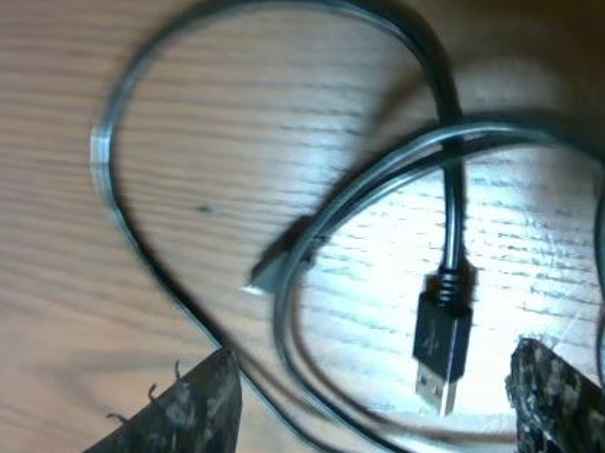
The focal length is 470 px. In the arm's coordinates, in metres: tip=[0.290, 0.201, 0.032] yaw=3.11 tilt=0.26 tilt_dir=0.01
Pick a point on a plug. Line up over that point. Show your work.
Plug: at (445, 318)
Going straight down, the gripper lands at: (406, 280)
Error right in the image ≈ 0.012 m
Error up in the image ≈ -0.007 m
Image right, in the arm's axes = (cos(yaw), sin(yaw)) = (cos(3.11), sin(3.11)) = (-1.000, 0.032)
Image up, in the arm's axes = (-sin(yaw), cos(yaw)) = (-0.032, -1.000)
Move = error right × image right + error up × image up = 0.012 × (-1.000, 0.032) + (-0.007) × (-0.032, -1.000) = (-0.012, 0.007) m
Target = tip + move = (0.290, 0.201) + (-0.012, 0.007) = (0.278, 0.208) m
Distance to move = √((-0.012)² + 0.007²) = 0.014 m
Lined up before the move (within 0.02 m)? 0.014 < 0.02, so yes
